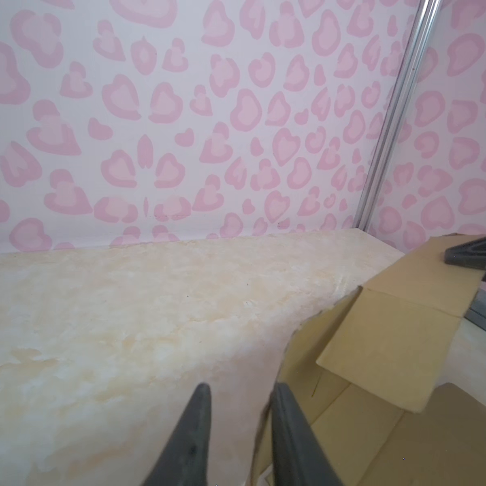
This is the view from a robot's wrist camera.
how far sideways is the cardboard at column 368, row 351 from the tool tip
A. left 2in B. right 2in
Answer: B.
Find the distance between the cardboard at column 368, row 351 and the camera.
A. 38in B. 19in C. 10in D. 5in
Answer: D.
